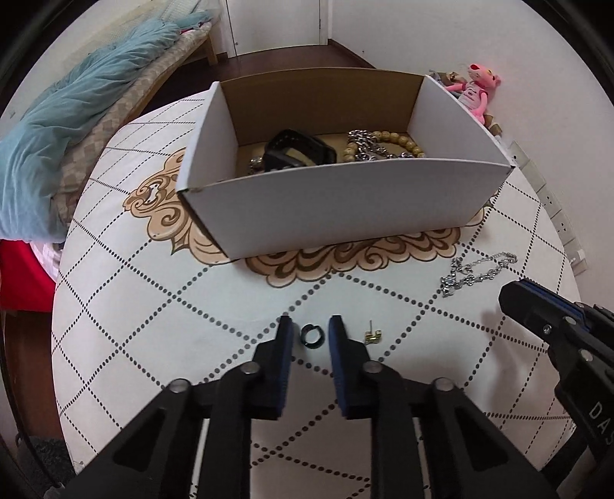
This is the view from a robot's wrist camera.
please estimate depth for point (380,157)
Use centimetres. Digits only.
17.9
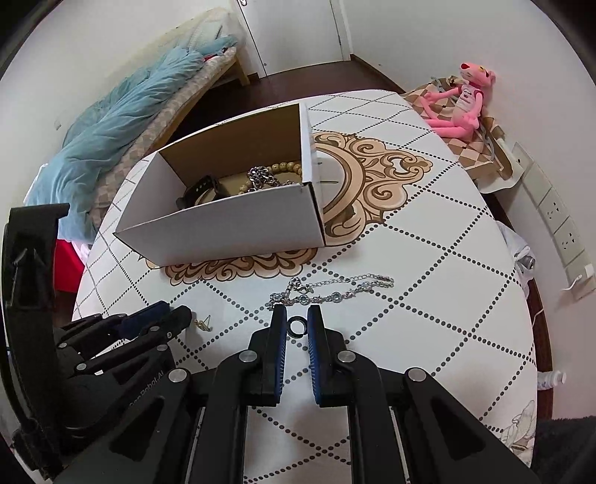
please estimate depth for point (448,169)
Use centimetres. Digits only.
19.3
